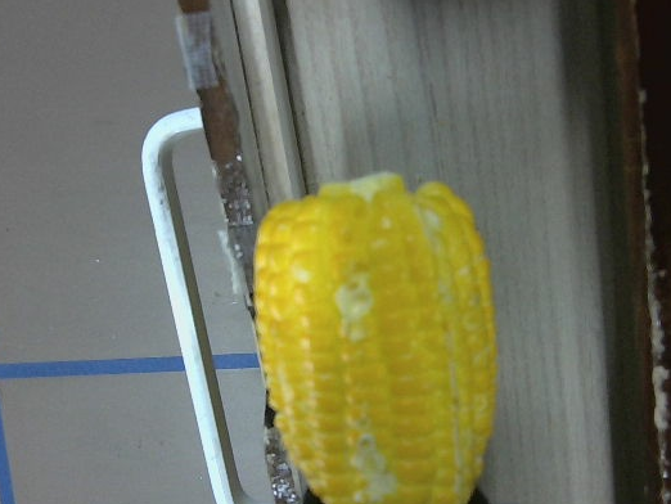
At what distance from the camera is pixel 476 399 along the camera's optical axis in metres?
0.117

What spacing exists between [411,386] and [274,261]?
3.5cm

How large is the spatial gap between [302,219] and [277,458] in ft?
0.342

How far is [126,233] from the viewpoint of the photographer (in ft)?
1.224

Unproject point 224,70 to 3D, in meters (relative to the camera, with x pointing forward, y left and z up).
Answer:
(0.172, 0.032, 0.052)

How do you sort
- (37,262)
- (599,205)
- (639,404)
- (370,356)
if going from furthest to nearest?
1. (37,262)
2. (599,205)
3. (639,404)
4. (370,356)

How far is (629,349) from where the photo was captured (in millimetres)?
190

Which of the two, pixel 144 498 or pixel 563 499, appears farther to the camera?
pixel 144 498

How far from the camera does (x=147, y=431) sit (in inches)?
15.44

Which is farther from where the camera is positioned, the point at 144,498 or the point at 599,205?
the point at 144,498

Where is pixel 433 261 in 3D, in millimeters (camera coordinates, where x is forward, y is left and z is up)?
(110, -18, -2)

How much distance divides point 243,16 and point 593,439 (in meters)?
0.188

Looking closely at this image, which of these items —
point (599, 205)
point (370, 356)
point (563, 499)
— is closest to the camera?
point (370, 356)

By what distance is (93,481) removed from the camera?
398 millimetres

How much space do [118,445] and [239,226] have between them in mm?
277

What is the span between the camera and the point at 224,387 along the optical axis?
15.24 inches

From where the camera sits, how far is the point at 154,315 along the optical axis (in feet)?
1.248

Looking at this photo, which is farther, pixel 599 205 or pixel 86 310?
pixel 86 310

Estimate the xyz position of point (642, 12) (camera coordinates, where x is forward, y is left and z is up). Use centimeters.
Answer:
(15.7, -8.0, 6.3)

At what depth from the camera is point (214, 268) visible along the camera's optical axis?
37.5 cm

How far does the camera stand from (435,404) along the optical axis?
11.0 centimetres

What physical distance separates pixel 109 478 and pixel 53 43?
0.918 feet

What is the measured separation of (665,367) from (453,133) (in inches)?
3.85
